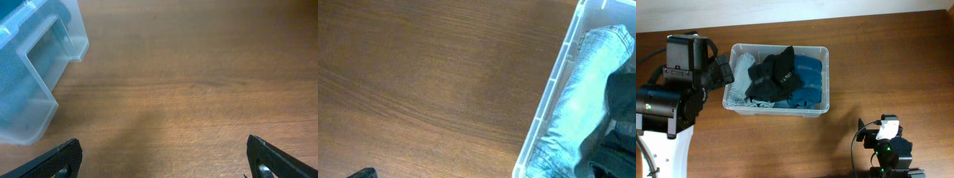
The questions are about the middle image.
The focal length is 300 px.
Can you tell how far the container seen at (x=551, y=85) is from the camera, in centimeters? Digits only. 35
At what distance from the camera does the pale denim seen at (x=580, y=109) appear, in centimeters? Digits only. 35
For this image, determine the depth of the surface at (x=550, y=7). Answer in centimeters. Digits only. 52
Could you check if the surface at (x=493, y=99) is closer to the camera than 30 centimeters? no
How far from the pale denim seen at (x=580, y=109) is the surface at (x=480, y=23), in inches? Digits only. 11
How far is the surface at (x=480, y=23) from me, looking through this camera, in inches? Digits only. 21
